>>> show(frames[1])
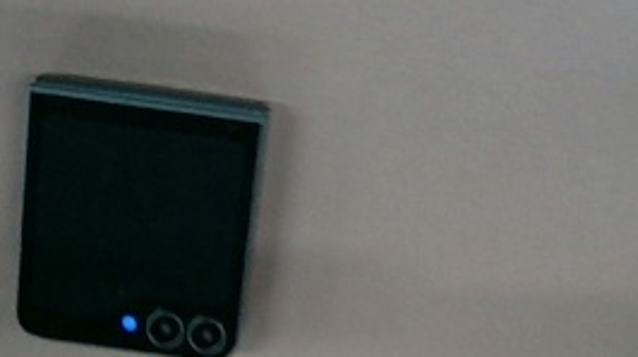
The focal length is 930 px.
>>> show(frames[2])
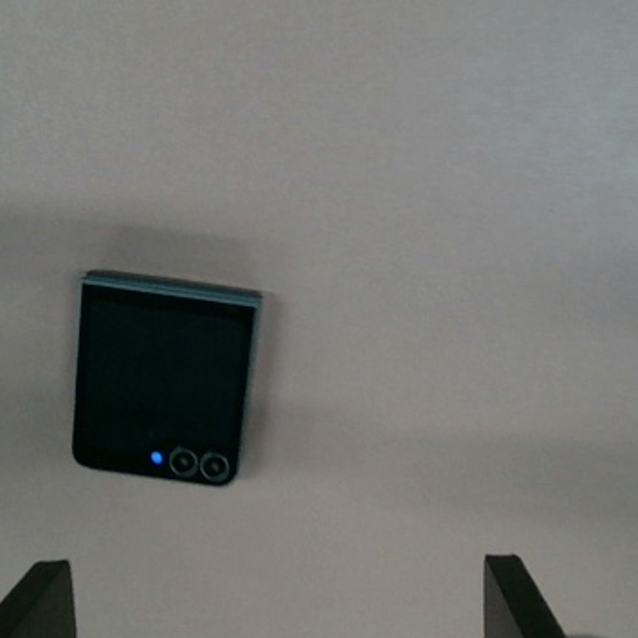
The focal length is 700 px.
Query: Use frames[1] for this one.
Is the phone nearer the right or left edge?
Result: Left
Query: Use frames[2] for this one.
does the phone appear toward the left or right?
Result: Left
